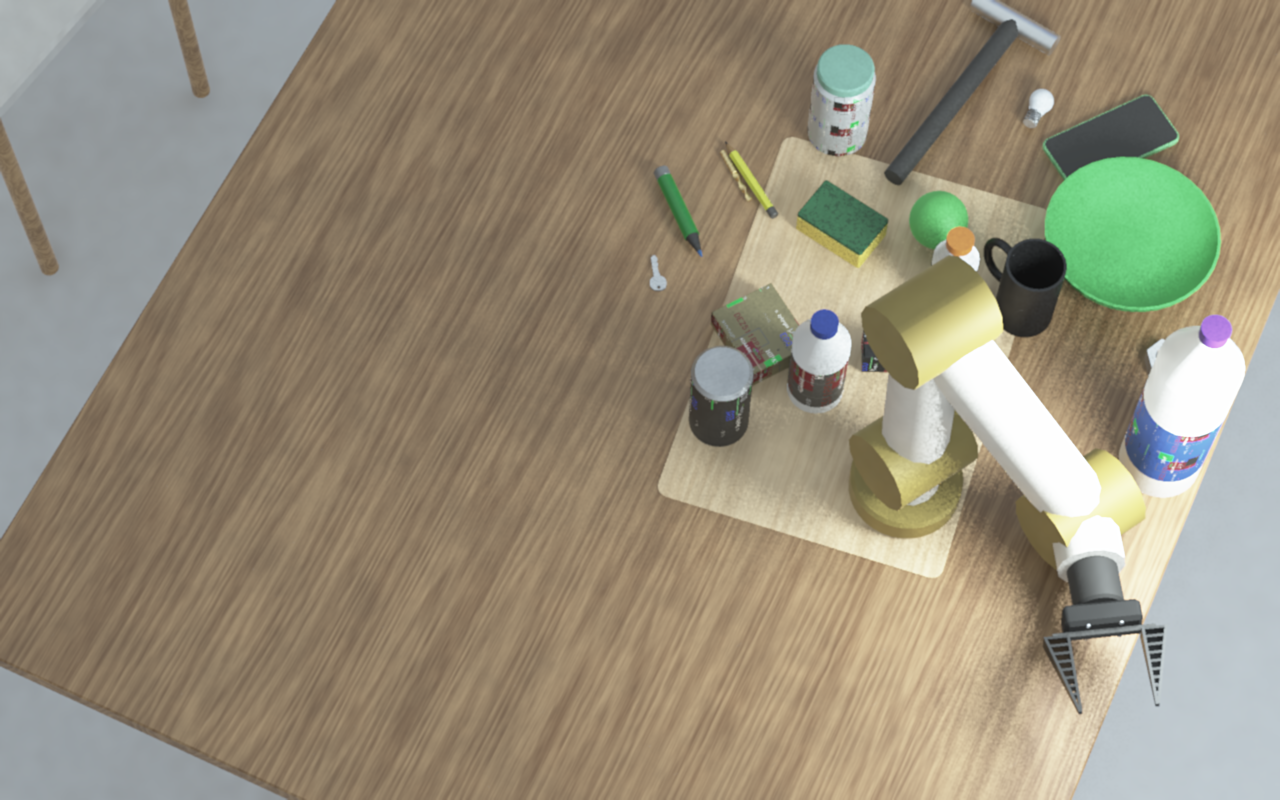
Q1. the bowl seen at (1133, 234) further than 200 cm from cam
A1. yes

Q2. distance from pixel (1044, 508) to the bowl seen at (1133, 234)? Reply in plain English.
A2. Roughly 43 cm in a straight line.

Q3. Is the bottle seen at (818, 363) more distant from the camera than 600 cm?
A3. no

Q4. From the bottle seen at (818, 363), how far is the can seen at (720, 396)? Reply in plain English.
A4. Best guess: 11 cm.

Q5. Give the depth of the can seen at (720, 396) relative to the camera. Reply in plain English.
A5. The camera is 277 cm from the can seen at (720, 396).

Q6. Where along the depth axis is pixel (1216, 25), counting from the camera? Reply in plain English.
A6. It's roughly 313 cm from the lens.

